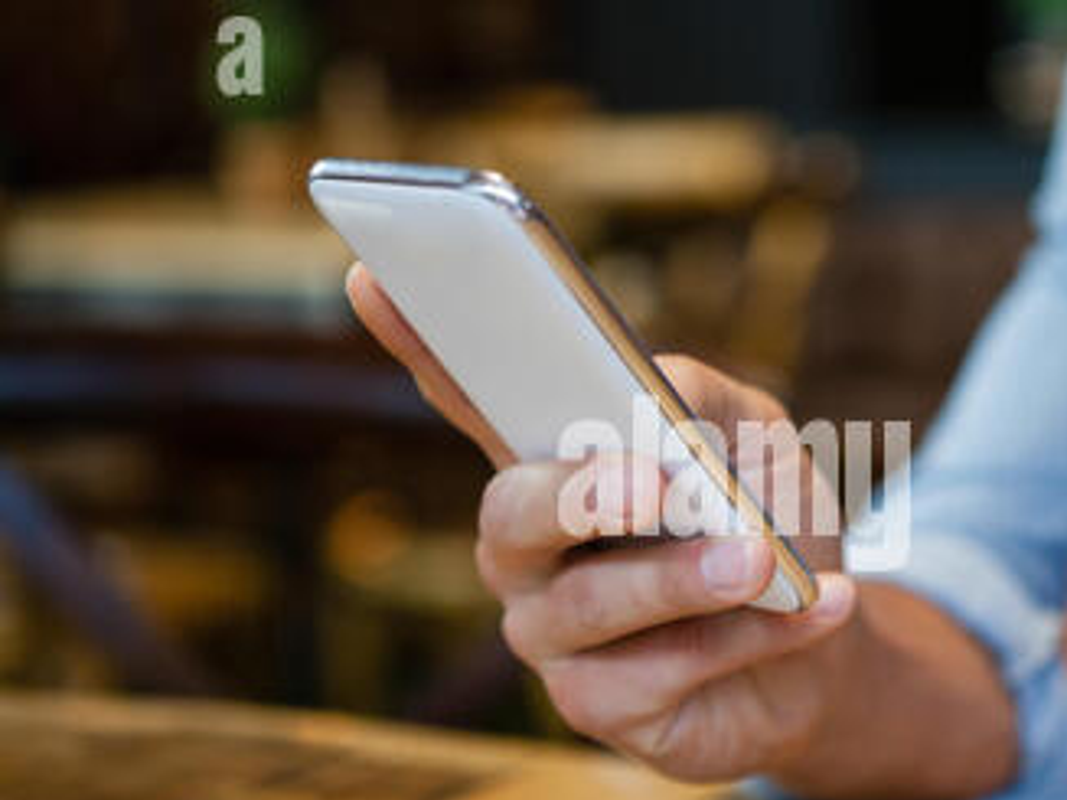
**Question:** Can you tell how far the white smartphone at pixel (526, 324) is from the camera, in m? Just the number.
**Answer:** 0.633

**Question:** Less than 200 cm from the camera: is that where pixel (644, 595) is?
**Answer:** yep

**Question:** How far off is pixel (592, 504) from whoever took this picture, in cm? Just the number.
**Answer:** 65.5

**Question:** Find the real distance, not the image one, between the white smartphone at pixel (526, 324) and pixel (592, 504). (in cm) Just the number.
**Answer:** 4.5

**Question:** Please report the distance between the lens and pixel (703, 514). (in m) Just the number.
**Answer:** 0.653

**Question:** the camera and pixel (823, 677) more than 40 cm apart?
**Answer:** yep

